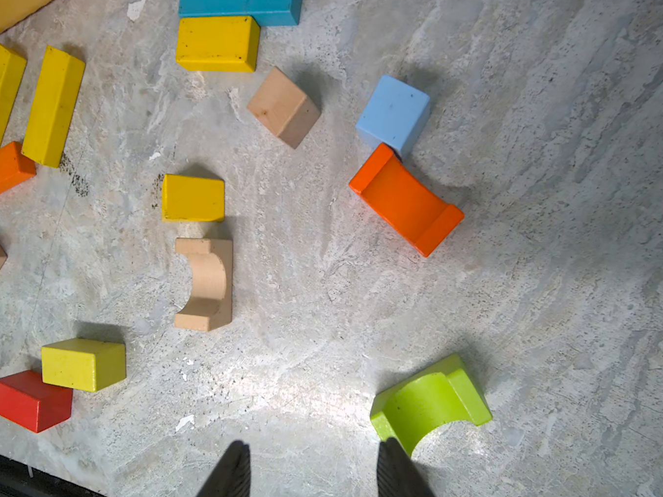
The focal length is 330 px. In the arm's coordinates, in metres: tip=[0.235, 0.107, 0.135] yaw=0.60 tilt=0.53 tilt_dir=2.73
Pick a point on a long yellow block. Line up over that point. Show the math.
Long yellow block: at (63, 69)
Spot straight below the gripper: (363, 346)
Gap right in the picture ≈ -0.249 m
Gap up in the picture ≈ 0.199 m
Picture right, in the arm's axes = (cos(yaw), sin(yaw)) = (cos(0.60), sin(0.60)) = (0.825, 0.565)
Picture up, in the arm's axes = (-sin(yaw), cos(yaw)) = (-0.565, 0.825)
Move = gap right · picture right + gap up · picture up = -0.249 · (0.825, 0.565) + 0.199 · (-0.565, 0.825) = (-0.318, 0.023) m
Target = tip + move = (0.235, 0.107) + (-0.318, 0.023) = (-0.083, 0.130) m
Length of the move = √((-0.318)² + 0.023²) = 0.319 m
Lined up already (within 0.02 m)? 0.319 ≥ 0.02, so no
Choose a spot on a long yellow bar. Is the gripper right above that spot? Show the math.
Long yellow bar: at (4, 66)
Spot straight below the gripper: (363, 346)
Gap right in the picture ≈ -0.321 m
Gap up in the picture ≈ 0.212 m
Picture right, in the arm's axes = (cos(yaw), sin(yaw)) = (cos(0.60), sin(0.60)) = (0.825, 0.565)
Picture up, in the arm's axes = (-sin(yaw), cos(yaw)) = (-0.565, 0.825)
Move = gap right · picture right + gap up · picture up = -0.321 · (0.825, 0.565) + 0.212 · (-0.565, 0.825) = (-0.385, -0.006) m
Target = tip + move = (0.235, 0.107) + (-0.385, -0.006) = (-0.150, 0.101) m
Length of the move = √((-0.385)² + (-0.006)²) = 0.385 m
Lined up (within 0.02 m)? 0.385 ≥ 0.02, so no
